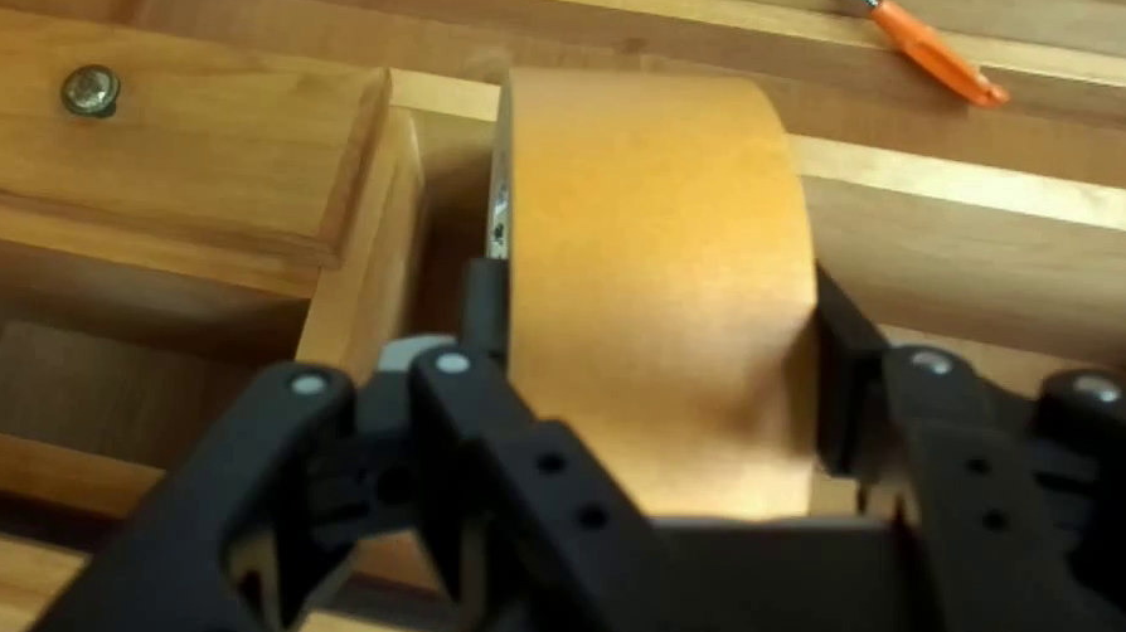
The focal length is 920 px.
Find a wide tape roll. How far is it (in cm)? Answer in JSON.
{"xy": [651, 231], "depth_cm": 15.1}
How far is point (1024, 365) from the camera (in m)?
0.470
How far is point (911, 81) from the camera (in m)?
0.518
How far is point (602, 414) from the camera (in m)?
0.144
